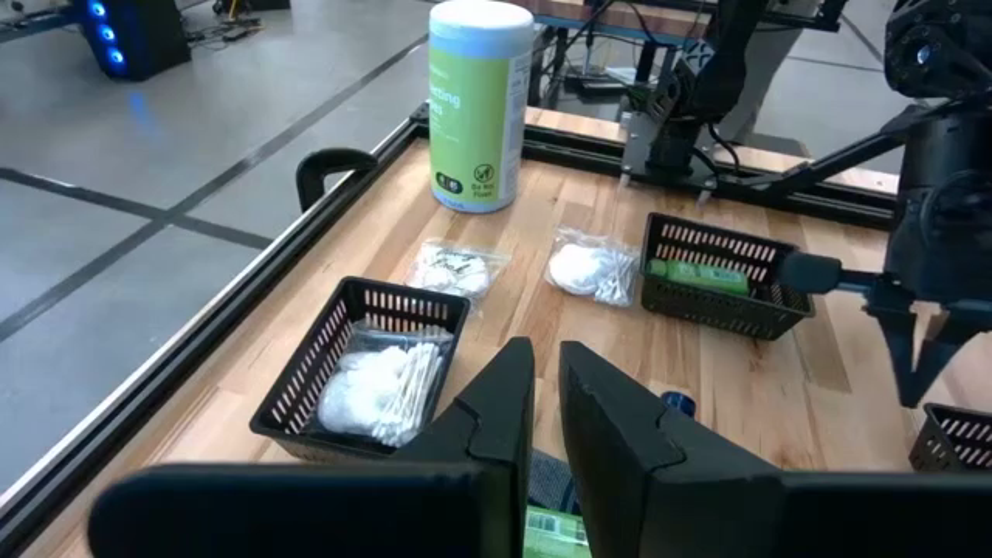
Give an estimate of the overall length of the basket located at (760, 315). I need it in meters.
Approximately 0.160m.

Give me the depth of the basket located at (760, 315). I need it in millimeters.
Approximately 460mm.

